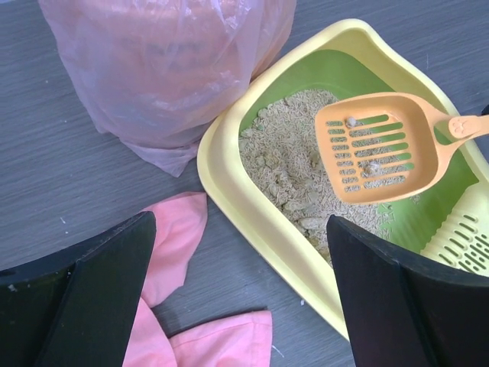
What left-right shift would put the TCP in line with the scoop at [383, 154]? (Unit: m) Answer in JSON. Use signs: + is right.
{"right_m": 0.137}
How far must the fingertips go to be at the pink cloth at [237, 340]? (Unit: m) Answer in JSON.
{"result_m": 0.292}
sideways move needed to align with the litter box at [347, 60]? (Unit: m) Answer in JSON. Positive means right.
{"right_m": 0.134}
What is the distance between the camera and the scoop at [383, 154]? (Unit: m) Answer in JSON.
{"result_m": 0.292}
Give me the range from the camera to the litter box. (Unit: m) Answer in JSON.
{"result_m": 0.387}
